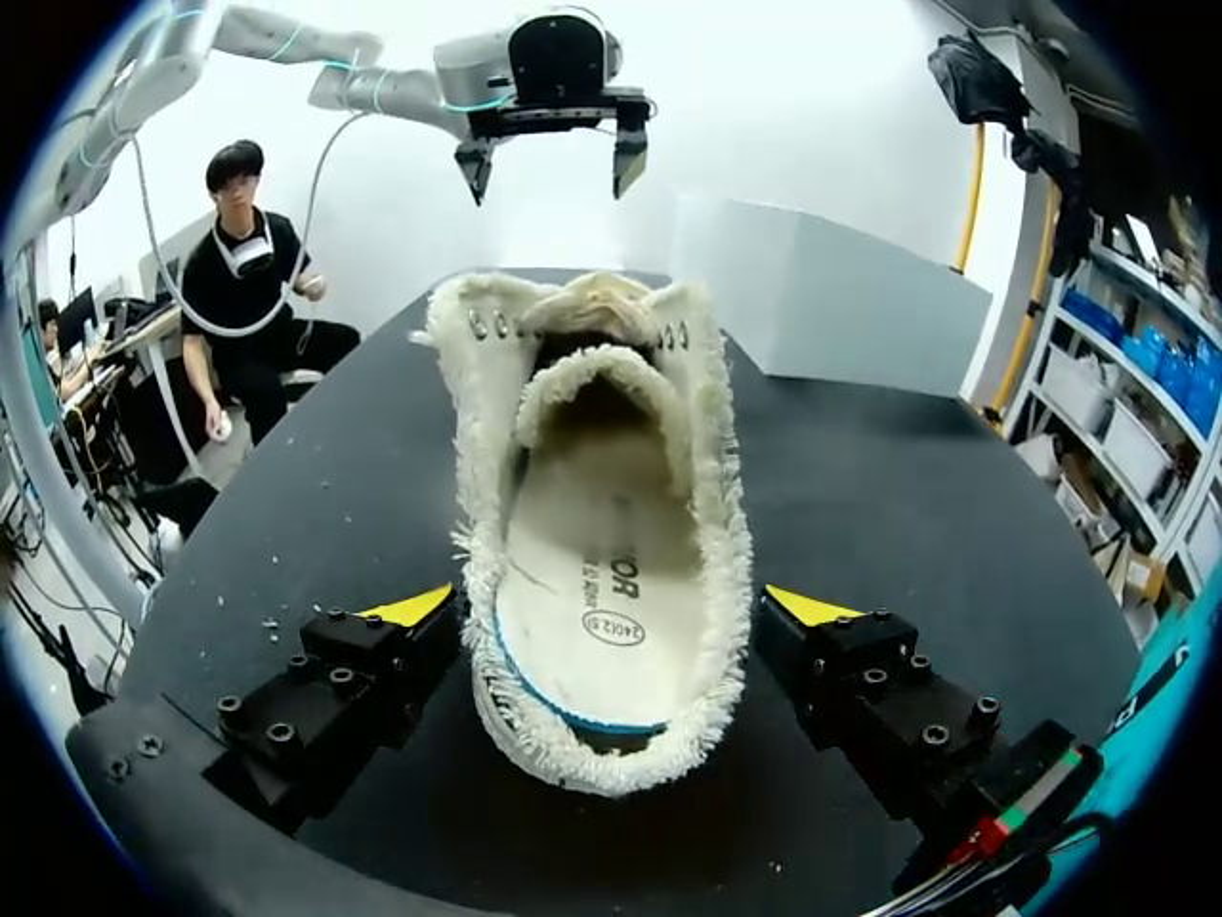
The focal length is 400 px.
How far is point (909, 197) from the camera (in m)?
1.058
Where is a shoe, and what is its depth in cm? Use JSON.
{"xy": [604, 535], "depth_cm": 13.1}
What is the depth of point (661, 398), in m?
0.122
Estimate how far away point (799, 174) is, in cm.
108.2
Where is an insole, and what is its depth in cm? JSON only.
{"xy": [600, 610], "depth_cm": 10.2}
